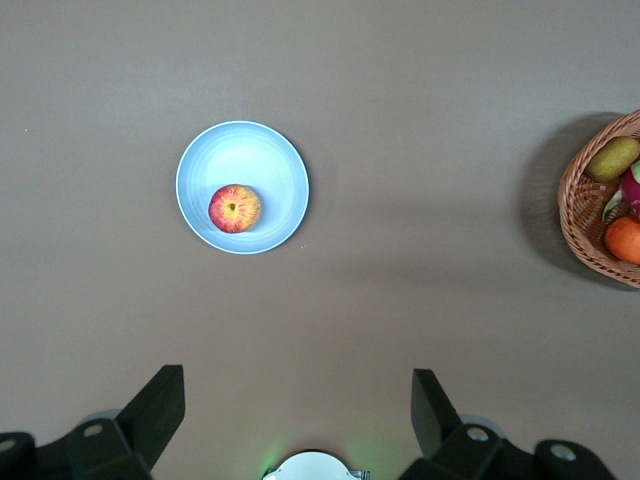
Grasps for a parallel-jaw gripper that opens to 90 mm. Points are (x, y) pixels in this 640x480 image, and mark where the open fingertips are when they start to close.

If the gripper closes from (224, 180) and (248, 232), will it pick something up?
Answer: Yes

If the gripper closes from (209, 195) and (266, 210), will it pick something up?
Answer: Yes

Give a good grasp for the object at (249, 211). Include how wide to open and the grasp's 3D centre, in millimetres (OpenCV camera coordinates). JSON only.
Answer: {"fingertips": [[218, 181], [254, 232]], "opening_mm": 90, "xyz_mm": [-128, -55, 575]}

